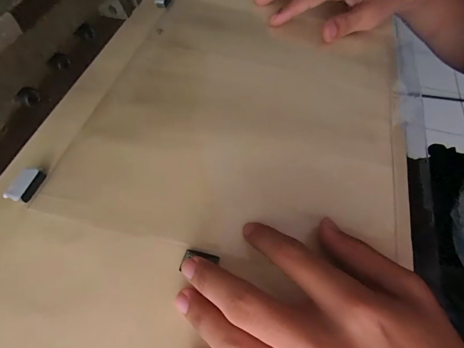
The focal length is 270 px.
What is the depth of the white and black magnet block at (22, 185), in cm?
19.1
